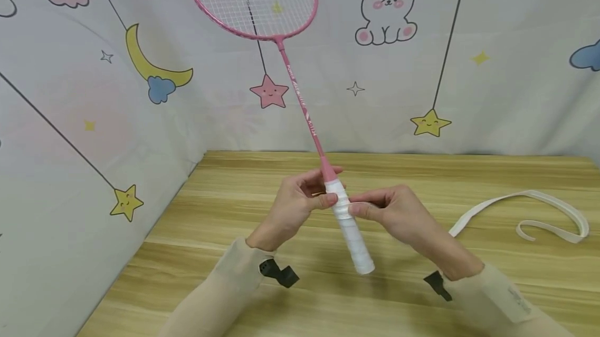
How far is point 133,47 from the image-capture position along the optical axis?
560 mm

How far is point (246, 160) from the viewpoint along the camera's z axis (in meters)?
0.78

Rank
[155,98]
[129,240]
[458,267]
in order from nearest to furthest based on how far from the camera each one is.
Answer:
[458,267] < [129,240] < [155,98]

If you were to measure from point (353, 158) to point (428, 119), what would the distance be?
0.696ft

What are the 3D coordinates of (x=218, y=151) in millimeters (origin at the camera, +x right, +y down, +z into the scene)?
(-260, -60, 813)

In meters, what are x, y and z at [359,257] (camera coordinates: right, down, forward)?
(0.086, 0.145, 0.389)

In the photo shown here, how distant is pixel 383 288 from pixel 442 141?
1.427 feet

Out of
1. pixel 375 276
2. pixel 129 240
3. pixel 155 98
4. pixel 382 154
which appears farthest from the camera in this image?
pixel 382 154

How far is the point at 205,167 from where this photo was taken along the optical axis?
2.545 feet

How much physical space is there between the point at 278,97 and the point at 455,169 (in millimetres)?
481

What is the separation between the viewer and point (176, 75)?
65.0 cm

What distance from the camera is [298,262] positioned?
513 millimetres

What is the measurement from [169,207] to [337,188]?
0.48 m

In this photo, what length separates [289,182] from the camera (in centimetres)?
39.2

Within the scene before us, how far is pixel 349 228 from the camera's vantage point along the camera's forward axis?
0.39 meters

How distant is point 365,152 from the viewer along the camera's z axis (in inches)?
29.49

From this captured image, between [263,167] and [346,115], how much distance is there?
0.943 ft

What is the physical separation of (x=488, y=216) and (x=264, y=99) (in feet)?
1.89

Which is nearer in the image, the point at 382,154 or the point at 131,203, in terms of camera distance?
the point at 131,203

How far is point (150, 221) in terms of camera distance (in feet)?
2.00

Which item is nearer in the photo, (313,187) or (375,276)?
(313,187)

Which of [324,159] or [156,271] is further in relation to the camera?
[156,271]

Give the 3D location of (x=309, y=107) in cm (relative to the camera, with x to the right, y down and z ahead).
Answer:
(2.3, -17.2, 64.4)
